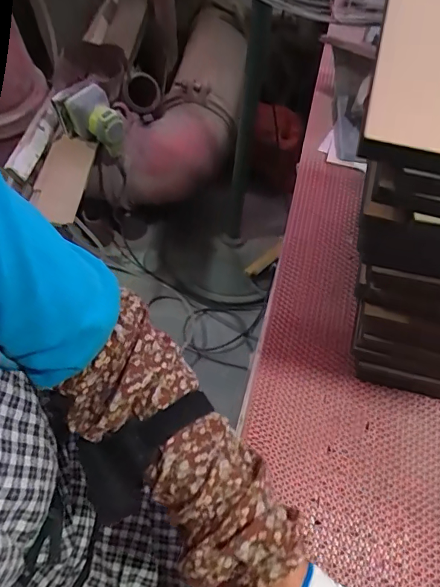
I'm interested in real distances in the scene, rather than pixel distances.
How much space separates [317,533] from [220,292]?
917mm

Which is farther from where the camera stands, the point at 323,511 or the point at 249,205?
the point at 249,205

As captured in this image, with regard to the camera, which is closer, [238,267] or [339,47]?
[339,47]

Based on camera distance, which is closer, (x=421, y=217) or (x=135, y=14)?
(x=421, y=217)

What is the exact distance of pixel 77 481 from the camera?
47.2 centimetres

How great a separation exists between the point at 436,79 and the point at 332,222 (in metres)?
0.206

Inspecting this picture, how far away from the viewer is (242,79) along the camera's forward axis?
1.336 metres

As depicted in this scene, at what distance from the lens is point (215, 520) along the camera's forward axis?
0.314 meters

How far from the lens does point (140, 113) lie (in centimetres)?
108.5

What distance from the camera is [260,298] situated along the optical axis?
1265 mm

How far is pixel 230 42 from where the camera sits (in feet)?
4.212

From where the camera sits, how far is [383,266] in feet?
0.921

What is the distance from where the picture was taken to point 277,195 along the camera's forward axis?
1346 millimetres

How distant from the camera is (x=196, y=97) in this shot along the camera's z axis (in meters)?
1.121

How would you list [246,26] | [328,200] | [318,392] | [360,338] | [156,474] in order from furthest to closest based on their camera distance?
[246,26] → [328,200] → [318,392] → [360,338] → [156,474]

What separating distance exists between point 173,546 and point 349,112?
0.583 m

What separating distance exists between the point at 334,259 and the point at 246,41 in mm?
960

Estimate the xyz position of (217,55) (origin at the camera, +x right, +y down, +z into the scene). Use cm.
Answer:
(-0.7, -70.2, 133.2)

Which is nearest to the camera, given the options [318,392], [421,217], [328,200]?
[421,217]

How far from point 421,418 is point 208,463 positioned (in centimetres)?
24.3

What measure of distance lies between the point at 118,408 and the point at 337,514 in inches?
9.05

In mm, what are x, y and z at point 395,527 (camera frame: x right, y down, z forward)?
(157, 211, 406)

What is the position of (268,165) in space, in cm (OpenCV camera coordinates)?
(14.4, -37.8, 133.6)
